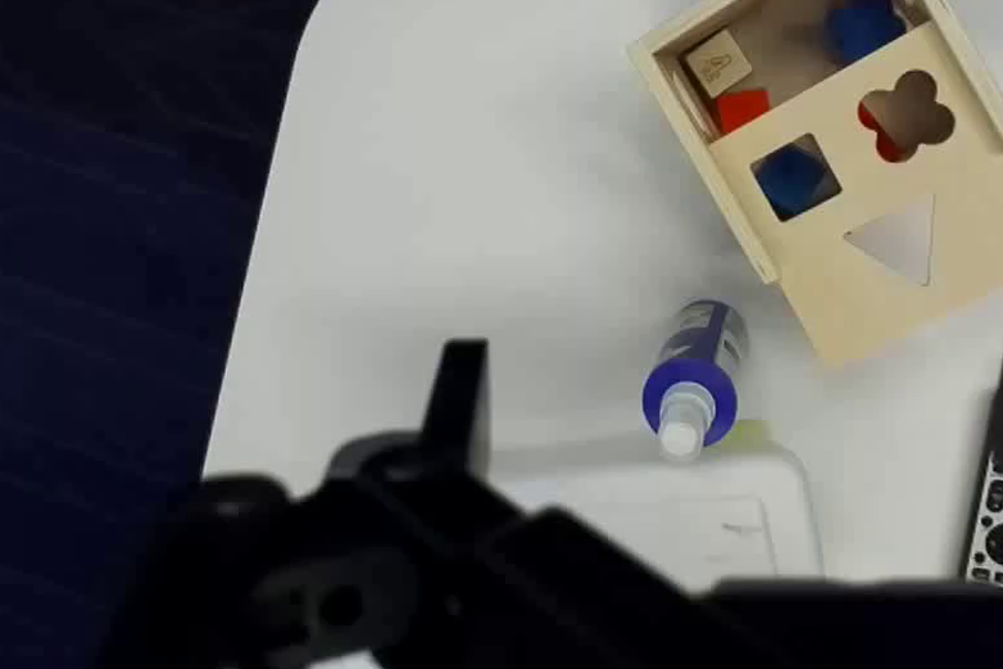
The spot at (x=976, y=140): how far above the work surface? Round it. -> Around 13 centimeters.
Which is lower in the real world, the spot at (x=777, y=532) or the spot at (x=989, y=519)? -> The spot at (x=989, y=519).
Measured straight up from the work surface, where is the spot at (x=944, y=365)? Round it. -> Around 0 centimeters.
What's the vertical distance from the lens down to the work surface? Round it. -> Around 62 centimeters.
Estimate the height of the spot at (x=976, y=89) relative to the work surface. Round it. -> Around 13 centimeters.
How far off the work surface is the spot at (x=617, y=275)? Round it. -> Around 0 centimeters.
